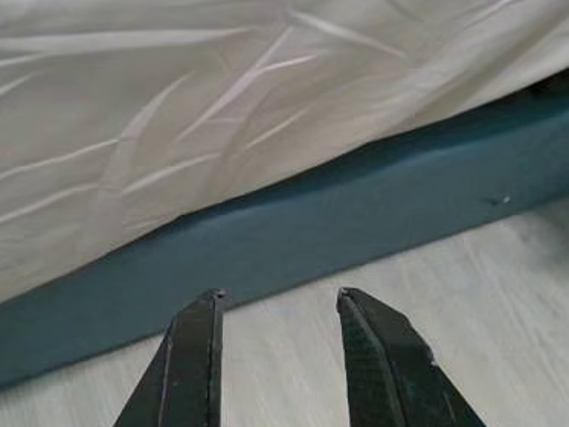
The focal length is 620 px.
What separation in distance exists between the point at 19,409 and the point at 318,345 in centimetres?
28.3

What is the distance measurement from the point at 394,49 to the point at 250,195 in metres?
0.138

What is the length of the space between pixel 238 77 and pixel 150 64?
49 mm

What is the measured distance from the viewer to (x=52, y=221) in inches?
12.67

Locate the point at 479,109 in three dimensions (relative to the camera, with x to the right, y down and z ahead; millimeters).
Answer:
(148, -79, 495)

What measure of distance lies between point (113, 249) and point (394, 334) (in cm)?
33.7

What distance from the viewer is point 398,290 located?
654 millimetres

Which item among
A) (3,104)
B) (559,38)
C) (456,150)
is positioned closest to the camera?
(3,104)

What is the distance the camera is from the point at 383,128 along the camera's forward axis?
406 mm

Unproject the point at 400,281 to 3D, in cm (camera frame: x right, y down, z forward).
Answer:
(12.0, 7.1, 66.1)

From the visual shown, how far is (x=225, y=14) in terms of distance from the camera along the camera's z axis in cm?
27.7

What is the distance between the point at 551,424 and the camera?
591 millimetres

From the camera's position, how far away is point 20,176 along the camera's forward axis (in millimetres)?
287

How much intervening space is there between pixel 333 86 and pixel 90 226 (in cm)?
15.6

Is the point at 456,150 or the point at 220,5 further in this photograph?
the point at 456,150

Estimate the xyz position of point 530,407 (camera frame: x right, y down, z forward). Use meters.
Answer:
(0.227, 0.182, 0.598)

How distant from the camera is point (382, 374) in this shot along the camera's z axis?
8.4 cm

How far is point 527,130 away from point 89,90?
378mm

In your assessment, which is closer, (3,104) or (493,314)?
(3,104)

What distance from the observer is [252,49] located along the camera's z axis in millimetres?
299

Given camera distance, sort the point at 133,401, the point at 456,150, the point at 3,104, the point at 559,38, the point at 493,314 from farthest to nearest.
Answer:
1. the point at 493,314
2. the point at 456,150
3. the point at 559,38
4. the point at 3,104
5. the point at 133,401

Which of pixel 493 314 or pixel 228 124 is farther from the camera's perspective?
pixel 493 314

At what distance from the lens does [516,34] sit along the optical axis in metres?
0.387
